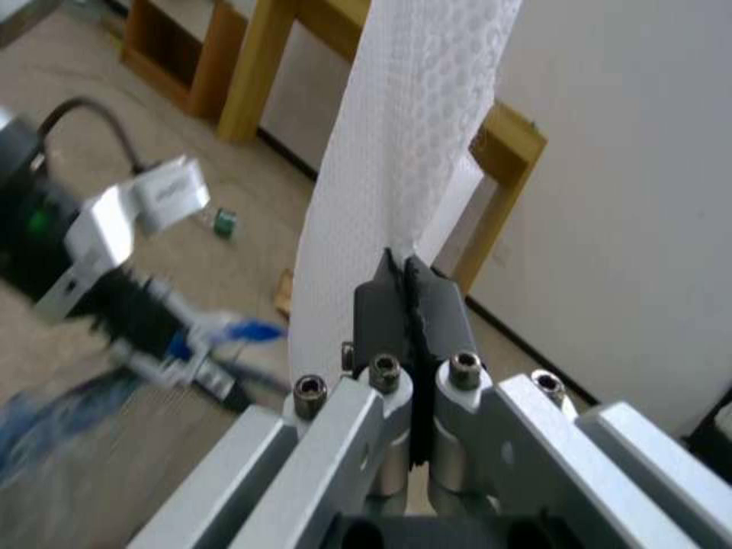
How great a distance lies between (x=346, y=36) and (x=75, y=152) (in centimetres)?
138.0

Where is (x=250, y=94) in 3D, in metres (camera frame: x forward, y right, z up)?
(1.917, -0.599, 0.694)

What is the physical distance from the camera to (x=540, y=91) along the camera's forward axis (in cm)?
200.3

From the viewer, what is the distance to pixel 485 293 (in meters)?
2.267

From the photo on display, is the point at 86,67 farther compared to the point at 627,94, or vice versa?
the point at 627,94

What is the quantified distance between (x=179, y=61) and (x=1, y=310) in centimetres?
162.6

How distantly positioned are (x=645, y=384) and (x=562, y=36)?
1588 mm

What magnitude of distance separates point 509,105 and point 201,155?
5.237ft

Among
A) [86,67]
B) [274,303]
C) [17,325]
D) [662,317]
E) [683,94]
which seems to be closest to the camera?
[17,325]

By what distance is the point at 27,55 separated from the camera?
4.425ft

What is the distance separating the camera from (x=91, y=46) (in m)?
1.778

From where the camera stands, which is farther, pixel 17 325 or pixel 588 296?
pixel 588 296

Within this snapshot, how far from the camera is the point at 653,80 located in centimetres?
189.0

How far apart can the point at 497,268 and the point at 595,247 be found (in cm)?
54.0

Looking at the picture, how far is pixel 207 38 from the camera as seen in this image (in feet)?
5.738

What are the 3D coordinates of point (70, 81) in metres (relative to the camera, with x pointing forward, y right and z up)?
(1.388, -1.110, 0.543)

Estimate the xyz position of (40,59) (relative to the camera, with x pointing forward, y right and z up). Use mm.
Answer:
(1388, -1218, 603)

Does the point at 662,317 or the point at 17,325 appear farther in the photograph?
the point at 662,317

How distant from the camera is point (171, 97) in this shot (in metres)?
1.830

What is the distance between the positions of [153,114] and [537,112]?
190.7cm

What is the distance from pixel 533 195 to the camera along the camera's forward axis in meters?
2.115

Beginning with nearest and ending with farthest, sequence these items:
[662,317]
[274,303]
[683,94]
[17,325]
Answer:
[17,325], [274,303], [683,94], [662,317]

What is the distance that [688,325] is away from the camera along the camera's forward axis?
83.09 inches
